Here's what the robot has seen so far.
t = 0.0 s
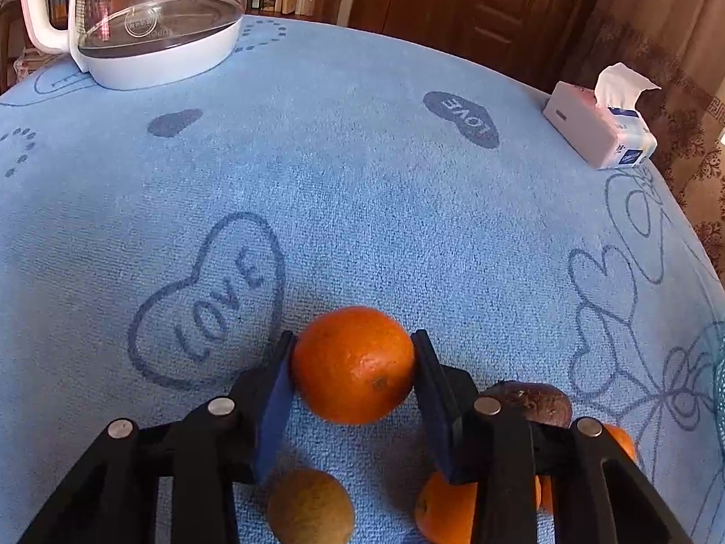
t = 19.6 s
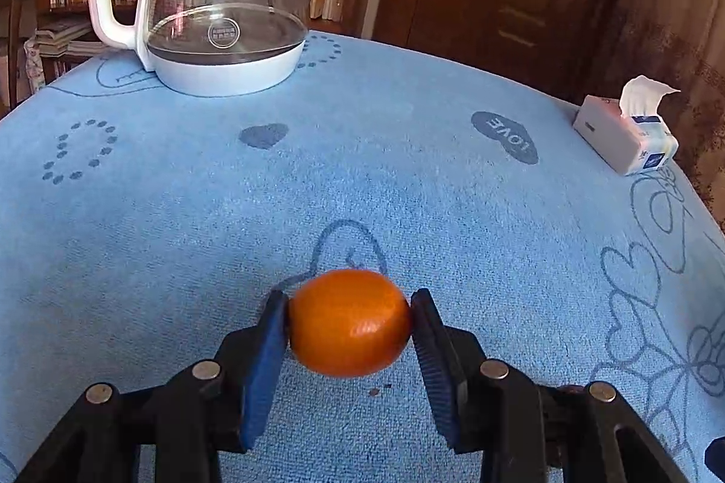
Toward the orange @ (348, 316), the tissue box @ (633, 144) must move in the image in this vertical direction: down.
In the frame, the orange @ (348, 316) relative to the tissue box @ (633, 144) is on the left.
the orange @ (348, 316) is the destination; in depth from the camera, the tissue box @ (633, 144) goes closer
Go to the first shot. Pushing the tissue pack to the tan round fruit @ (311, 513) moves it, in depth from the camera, closer
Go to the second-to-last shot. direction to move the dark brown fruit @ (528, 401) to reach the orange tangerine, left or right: left
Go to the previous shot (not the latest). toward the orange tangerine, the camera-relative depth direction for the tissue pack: closer
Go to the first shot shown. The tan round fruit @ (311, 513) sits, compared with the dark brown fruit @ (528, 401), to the left in the photo.
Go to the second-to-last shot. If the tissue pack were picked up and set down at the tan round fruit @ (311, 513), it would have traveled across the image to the left.
